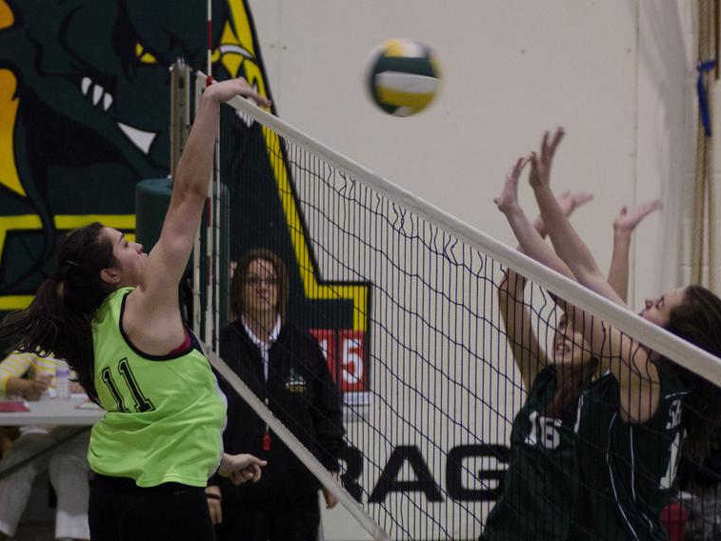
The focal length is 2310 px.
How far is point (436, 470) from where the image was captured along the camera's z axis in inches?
512

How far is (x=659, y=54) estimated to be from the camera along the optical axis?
13.0 metres

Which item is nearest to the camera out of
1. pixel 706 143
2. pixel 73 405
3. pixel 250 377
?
pixel 250 377

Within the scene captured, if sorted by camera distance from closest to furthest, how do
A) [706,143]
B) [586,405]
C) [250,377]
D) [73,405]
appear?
[586,405], [250,377], [73,405], [706,143]

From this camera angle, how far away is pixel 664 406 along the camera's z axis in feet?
18.6

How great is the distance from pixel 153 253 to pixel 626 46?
717 cm

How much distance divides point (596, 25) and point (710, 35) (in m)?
0.64

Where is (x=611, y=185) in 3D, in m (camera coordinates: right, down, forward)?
(1.42, -0.48, 13.00)

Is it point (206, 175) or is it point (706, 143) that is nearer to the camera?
point (206, 175)

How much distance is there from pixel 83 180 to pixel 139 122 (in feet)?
1.44

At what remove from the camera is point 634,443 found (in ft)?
18.7

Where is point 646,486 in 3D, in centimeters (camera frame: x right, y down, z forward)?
(72, 54, 579)

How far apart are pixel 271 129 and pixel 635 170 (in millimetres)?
5657

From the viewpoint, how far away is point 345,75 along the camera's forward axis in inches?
497

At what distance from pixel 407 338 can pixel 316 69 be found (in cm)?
157

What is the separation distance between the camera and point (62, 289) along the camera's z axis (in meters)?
6.50

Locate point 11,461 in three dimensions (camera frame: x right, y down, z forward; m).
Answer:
(-1.75, 0.96, 11.63)

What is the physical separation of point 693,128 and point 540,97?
89cm

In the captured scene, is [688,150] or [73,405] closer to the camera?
[73,405]

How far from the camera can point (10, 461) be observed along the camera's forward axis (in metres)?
11.6

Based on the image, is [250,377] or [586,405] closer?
[586,405]

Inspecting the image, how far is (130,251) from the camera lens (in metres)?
6.55

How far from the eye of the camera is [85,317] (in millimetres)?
6543
